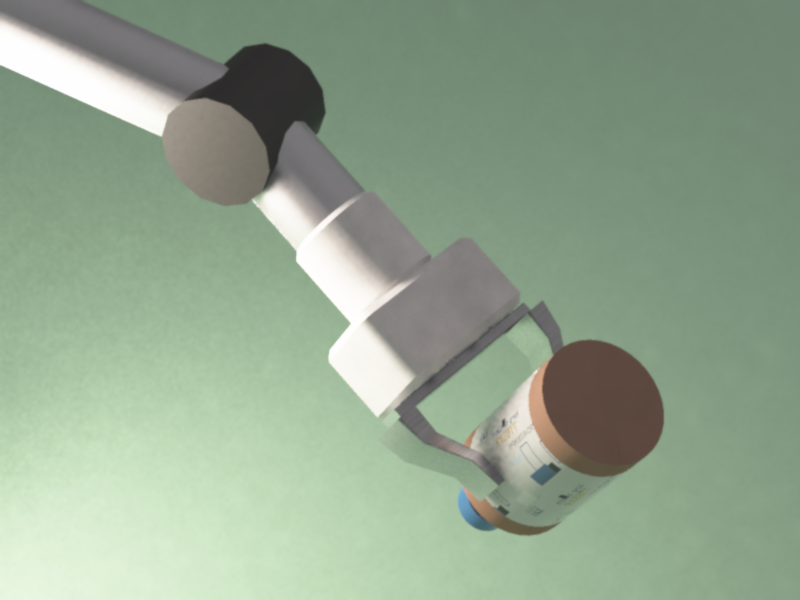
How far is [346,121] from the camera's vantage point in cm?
169.6

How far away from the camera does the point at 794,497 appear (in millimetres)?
1354

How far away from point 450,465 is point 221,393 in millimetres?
469

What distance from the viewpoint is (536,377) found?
0.901m

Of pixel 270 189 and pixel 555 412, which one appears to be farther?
pixel 270 189

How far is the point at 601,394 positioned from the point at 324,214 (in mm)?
170

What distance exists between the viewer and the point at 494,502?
37.19 inches

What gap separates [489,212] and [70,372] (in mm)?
414

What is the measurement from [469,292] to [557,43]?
37.36 inches

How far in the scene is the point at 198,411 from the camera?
4.448ft

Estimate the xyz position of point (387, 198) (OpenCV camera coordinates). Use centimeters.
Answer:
(-1.1, -8.7, 160.4)

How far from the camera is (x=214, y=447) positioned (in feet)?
4.353

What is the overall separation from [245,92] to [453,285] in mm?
144

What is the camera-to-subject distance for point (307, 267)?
961 mm

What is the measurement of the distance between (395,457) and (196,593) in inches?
7.76

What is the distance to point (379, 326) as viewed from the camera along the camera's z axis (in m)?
0.922

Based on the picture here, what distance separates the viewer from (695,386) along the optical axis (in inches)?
56.87

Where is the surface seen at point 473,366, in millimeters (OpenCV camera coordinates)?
(57, 51, 1433)

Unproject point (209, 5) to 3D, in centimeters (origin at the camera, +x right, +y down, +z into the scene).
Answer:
(-18.8, -29.1, 183.9)

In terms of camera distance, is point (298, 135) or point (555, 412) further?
point (298, 135)

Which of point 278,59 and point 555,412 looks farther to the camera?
point 278,59
